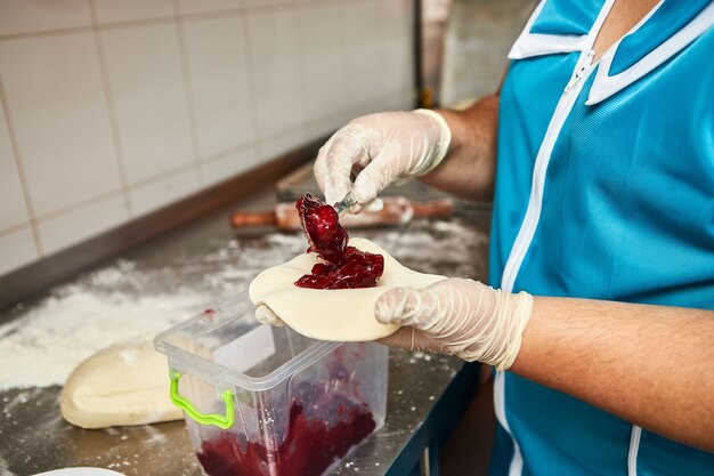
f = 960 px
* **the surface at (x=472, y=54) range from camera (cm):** 237.9
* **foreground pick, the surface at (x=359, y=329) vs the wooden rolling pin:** surface at (x=359, y=329)
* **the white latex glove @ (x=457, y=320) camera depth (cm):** 89.3
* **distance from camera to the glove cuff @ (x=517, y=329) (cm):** 91.4
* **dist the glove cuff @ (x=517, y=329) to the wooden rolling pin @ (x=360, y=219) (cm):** 80.0
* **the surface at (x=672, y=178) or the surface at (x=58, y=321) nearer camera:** surface at (x=672, y=178)
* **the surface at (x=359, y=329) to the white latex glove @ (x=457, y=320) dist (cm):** 9.1
